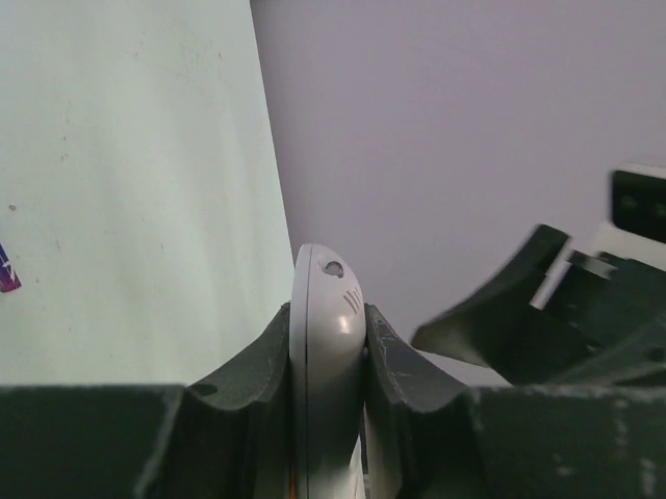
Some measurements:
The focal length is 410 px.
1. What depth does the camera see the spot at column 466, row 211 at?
0.759m, roughly.
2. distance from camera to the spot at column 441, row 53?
I'd say 0.734m.
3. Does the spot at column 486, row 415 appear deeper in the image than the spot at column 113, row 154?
No
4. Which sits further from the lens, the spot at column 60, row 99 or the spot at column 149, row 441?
Looks like the spot at column 60, row 99.
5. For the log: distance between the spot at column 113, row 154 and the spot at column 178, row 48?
My estimate is 0.195m.
